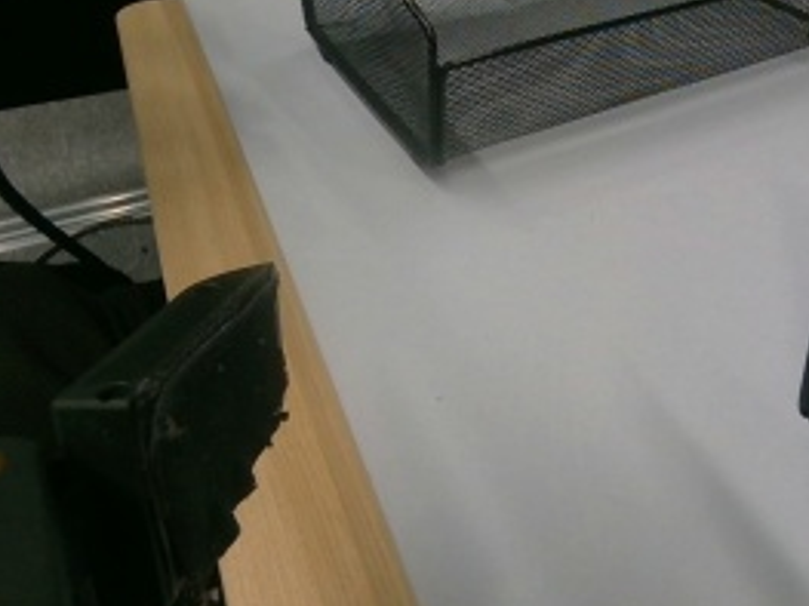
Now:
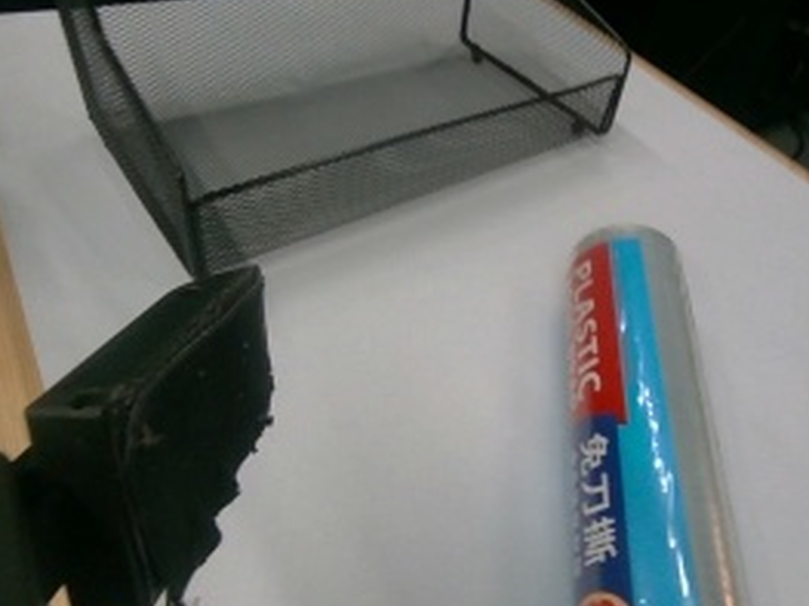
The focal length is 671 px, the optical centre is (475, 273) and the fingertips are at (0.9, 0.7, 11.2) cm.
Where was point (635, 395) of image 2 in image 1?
out of view
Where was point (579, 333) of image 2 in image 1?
out of view
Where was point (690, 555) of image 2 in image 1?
out of view
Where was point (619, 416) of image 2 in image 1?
out of view
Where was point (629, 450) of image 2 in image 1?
out of view
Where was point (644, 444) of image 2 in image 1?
out of view
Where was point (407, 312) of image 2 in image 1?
[656, 206]
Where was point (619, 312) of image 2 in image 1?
out of view
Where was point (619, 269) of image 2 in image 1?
out of view
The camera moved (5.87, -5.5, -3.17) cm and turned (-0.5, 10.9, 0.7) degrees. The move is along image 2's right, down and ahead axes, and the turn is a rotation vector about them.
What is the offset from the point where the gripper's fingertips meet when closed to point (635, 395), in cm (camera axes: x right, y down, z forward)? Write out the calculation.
Match in image 1: out of view, so can't triangulate
Depth by eye ≈ 26.2 cm
Right of the camera = (x − centre x) × depth ÷ focal length = (635 − 475) × 26.2 ÷ 671 = 6.2 cm
Down from the camera = (y − centre y) × depth ÷ focal length = (395 − 273) × 26.2 ÷ 671 = 4.8 cm
From the fingertips = (right, down, depth) − fingertips = (6.2, 4.8, 26.2) − (0.9, 0.7, 11.2) = (5.3, 4.1, 15.0) cm
Between the fingers? no
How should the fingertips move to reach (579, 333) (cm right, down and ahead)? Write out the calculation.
Match in image 1: out of view, so can't triangulate
Depth by eye ≈ 30.4 cm
Right of the camera = (x − centre x) × depth ÷ focal length = (579 − 475) × 30.4 ÷ 671 = 4.7 cm
Down from the camera = (y − centre y) × depth ÷ focal length = (333 − 273) × 30.4 ÷ 671 = 2.7 cm
From the fingertips = (right, down, depth) − fingertips = (4.7, 2.7, 30.4) − (0.9, 0.7, 11.2) = (3.8, 2.0, 19.2) cm
Between the fingers? no
